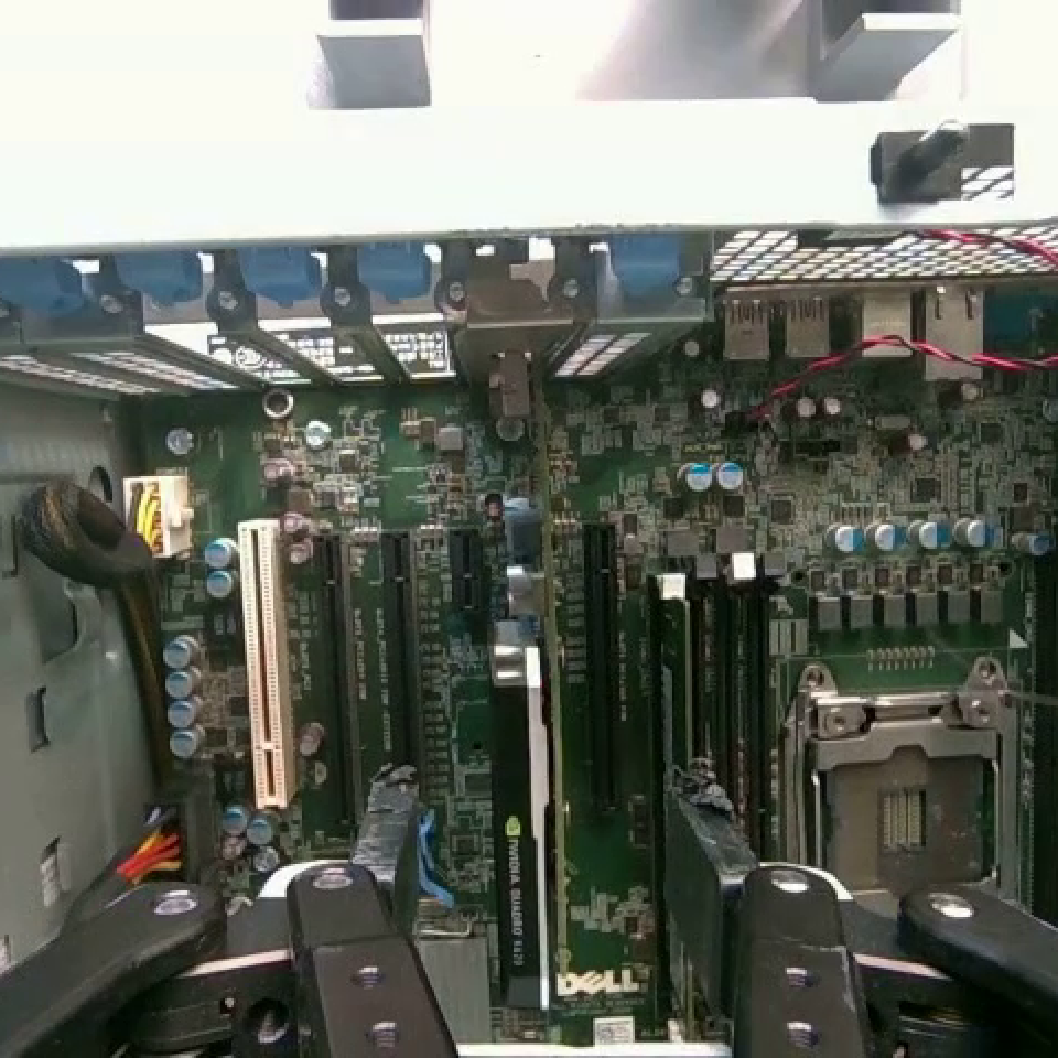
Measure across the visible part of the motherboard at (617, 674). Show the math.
Actual span: about 27.2 cm
Opposite edges: (174, 722), (1040, 629)
Span in pixels = sqrt((1040 - 174)^2 + (722 - 629)^2) = 871 px
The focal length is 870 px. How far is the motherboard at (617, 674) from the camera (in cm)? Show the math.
Depth = focal length * actual span / span in pixels = 870 * 27.2 / 871 = 27.2 cm
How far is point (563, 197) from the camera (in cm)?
11.4
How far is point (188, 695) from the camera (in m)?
0.264
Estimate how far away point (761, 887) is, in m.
0.102
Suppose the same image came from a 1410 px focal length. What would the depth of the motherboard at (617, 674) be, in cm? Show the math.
Depth = focal length * actual span / span in pixels = 1410 * 27.2 / 871 = 44.0 cm
